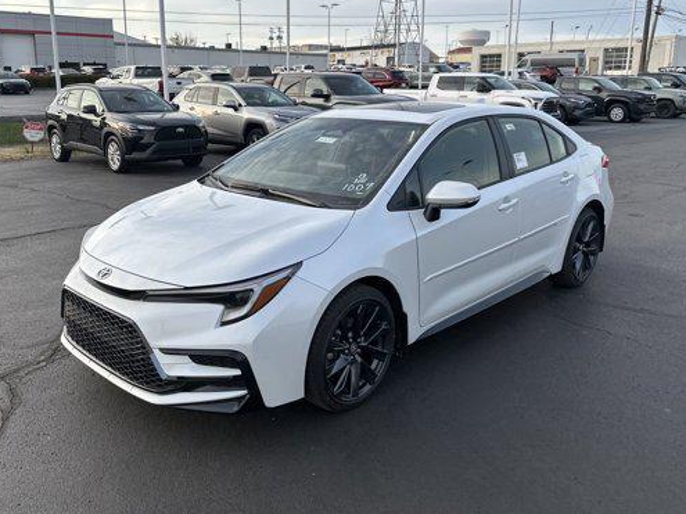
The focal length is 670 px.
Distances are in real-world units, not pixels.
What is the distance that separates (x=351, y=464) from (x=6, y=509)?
1.53 m

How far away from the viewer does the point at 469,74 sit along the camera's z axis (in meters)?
22.6

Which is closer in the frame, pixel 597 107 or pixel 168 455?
pixel 168 455

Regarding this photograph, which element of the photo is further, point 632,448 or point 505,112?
point 505,112

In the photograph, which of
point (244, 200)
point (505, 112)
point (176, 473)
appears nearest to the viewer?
point (176, 473)

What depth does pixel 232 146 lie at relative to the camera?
15443mm

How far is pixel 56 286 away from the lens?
5662 mm

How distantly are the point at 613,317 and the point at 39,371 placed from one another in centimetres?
407

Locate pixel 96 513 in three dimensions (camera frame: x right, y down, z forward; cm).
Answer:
(-104, 108, 280)

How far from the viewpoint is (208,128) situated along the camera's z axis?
15.1 m

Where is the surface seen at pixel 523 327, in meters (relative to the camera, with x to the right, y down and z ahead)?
(1.29, 0.51, 4.91)

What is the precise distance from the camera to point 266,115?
13751 millimetres

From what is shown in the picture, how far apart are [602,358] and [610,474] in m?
1.38

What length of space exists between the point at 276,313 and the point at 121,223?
1.33 metres

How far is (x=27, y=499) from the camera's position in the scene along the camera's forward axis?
2.87 m

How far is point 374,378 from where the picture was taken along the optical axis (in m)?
3.78

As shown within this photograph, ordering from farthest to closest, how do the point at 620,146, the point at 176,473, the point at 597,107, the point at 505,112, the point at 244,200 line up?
1. the point at 597,107
2. the point at 620,146
3. the point at 505,112
4. the point at 244,200
5. the point at 176,473

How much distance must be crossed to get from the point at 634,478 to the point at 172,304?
227cm

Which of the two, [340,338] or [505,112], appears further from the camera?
[505,112]

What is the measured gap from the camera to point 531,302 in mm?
5446

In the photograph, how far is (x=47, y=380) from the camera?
3.93 meters

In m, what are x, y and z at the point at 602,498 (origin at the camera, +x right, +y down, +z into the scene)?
(1.12, 1.05, 3.03)

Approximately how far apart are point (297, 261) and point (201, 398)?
0.78 m
